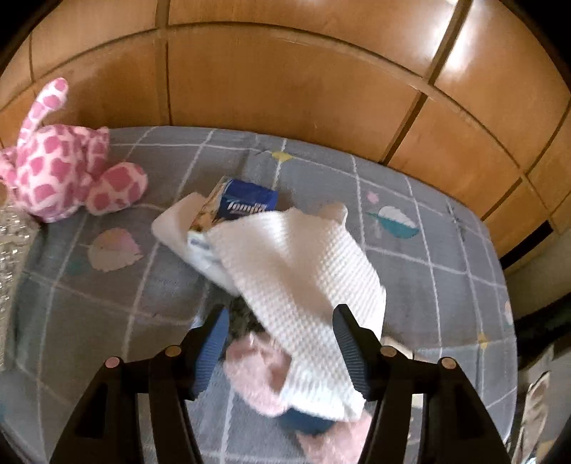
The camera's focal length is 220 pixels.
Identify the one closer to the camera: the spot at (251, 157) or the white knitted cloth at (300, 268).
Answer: white knitted cloth at (300, 268)
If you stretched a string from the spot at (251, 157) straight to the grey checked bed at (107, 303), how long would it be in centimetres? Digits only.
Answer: 22.3
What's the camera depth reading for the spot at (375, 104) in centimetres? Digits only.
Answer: 25.0
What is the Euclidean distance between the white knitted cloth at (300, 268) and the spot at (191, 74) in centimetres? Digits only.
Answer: 30.8
